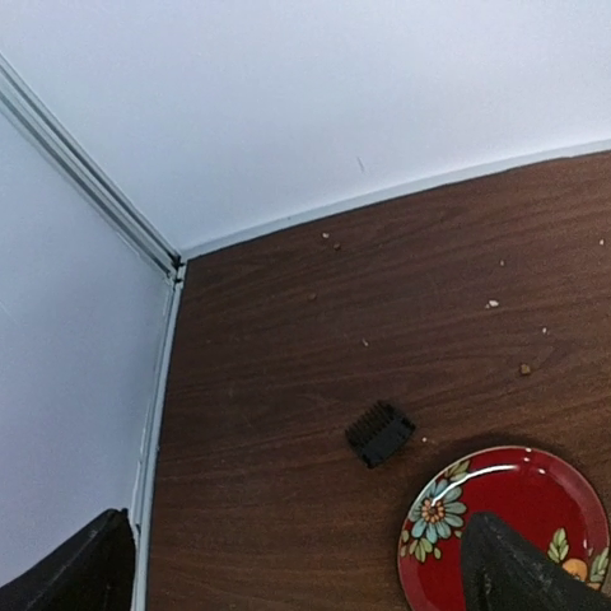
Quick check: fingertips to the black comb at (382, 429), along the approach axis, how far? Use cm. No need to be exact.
~21 cm.
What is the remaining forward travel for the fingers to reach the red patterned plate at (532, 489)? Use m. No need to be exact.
~0.13 m.
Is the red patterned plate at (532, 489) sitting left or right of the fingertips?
Right.
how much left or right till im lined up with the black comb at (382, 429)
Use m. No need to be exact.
Right: 0.07 m.
